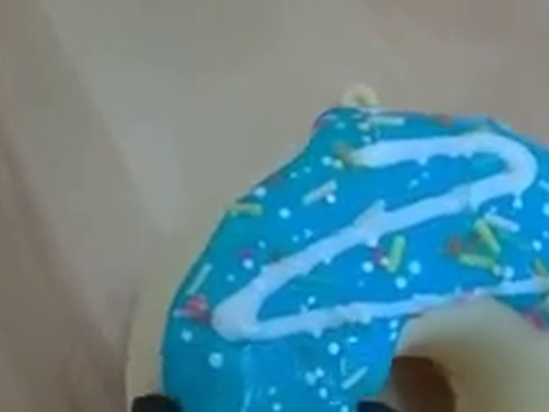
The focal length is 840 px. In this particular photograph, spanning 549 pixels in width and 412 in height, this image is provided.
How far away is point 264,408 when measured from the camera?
93 mm

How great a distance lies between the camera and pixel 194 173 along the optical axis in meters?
0.133

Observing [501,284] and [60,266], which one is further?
[60,266]

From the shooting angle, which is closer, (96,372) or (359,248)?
(359,248)

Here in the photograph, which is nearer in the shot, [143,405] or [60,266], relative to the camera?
[143,405]

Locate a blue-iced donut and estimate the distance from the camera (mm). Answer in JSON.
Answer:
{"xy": [277, 392], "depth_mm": 94}

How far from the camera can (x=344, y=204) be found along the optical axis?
0.339ft

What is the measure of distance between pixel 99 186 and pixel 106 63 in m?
0.021

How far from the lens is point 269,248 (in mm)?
101

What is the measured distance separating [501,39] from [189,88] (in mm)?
54

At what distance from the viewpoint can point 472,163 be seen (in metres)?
0.107

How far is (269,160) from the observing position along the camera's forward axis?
0.444 feet

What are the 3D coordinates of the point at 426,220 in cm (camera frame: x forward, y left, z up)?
(10.4, -1.8, -0.2)

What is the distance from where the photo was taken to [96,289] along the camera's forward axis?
12.5 centimetres

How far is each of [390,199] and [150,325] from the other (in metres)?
0.038

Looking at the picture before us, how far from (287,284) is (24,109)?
0.057 meters

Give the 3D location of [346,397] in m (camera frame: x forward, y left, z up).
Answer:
(0.095, -0.008, -0.022)

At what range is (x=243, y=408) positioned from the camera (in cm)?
9.3
